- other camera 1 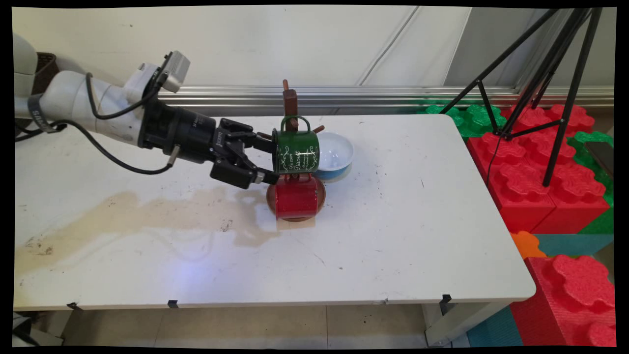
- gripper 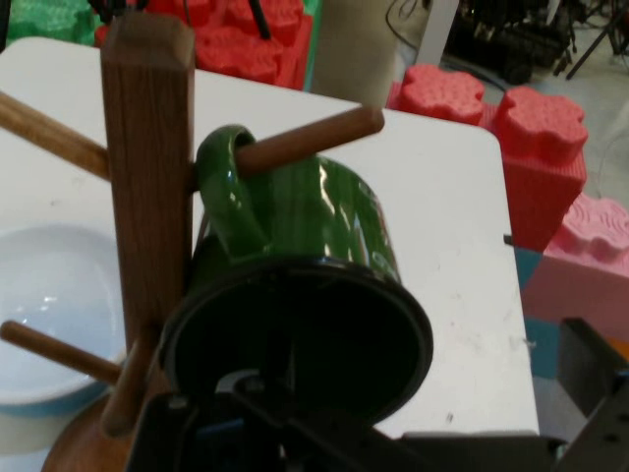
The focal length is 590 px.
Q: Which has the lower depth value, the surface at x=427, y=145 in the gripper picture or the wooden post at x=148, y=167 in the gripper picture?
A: the wooden post at x=148, y=167 in the gripper picture
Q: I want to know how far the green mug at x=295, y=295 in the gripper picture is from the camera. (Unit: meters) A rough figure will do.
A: ~0.25 meters
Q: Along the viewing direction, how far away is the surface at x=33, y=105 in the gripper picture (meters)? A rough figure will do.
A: ~0.63 meters
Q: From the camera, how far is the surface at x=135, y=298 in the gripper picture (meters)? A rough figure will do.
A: ~0.21 meters
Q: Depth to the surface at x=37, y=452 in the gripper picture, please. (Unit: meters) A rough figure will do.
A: ~0.38 meters
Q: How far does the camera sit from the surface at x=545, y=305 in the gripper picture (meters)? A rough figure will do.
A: ~1.04 meters
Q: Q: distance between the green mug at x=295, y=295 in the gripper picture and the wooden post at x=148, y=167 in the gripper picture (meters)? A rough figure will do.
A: ~0.10 meters
